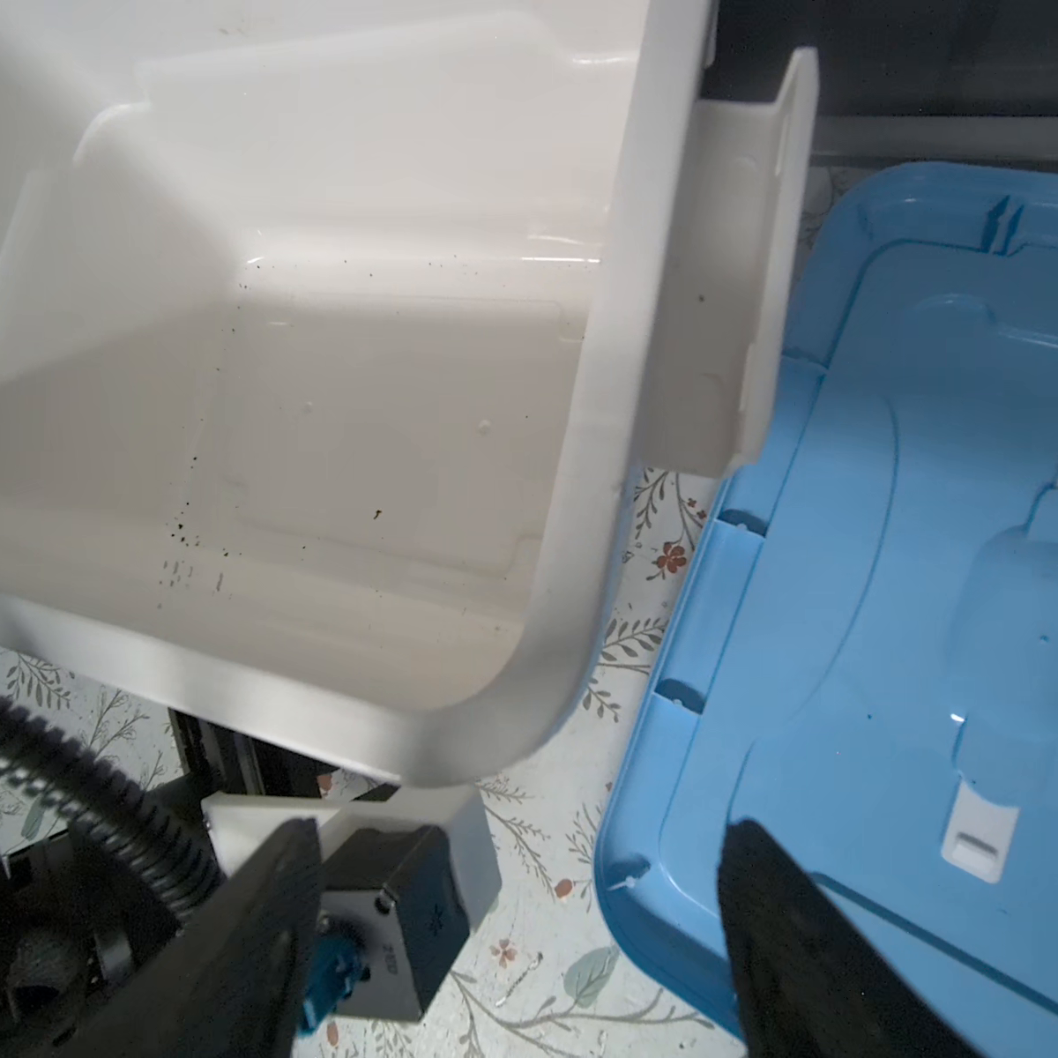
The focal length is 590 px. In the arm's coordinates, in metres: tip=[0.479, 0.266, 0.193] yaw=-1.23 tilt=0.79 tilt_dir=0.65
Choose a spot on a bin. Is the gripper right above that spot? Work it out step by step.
Bin: pixel (607, 367)
Going straight down, the gripper lands at: (634, 755)
Error right in the picture ≈ 0.017 m, ignoring height (the point only appears left of the landing spot because of the viewpoint)
Error up in the picture ≈ 0.081 m
Picture right, in the arm's axes = (cos(yaw), sin(yaw)) = (cos(-1.23), sin(-1.23)) = (0.334, -0.942)
Picture up, in the arm's axes = (-sin(yaw), cos(yaw)) = (0.942, 0.334)
Move = error right * picture right + error up * picture up = 0.017 * (0.334, -0.942) + 0.081 * (0.942, 0.334) = (0.082, 0.011) m
Goal = tip + move = (0.479, 0.266) + (0.082, 0.011) = (0.561, 0.277) m
Distance to move = sqrt(0.082^2 + 0.011^2) = 0.083 m
Lined up (within 0.02 m)? 0.083 >= 0.02, so no
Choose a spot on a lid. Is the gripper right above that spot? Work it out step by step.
Lid: pixel (897, 642)
Going straight down, the gripper lands at: (634, 755)
Error right in the picture ≈ 0.105 m
Error up in the picture ≈ 0.040 m
Picture right, in the arm's axes = (cos(yaw), sin(yaw)) = (cos(-1.23), sin(-1.23)) = (0.334, -0.942)
Picture up, in the arm's axes = (-sin(yaw), cos(yaw)) = (0.942, 0.334)
Move = error right * picture right + error up * picture up = 0.105 * (0.334, -0.942) + 0.040 * (0.942, 0.334) = (0.073, -0.086) m
Goal = tip + move = (0.479, 0.266) + (0.073, -0.086) = (0.552, 0.180) m
Distance to move = sqrt(0.073^2 + (-0.086)^2) = 0.113 m
Lined up (within 0.02 m)? 0.113 >= 0.02, so no
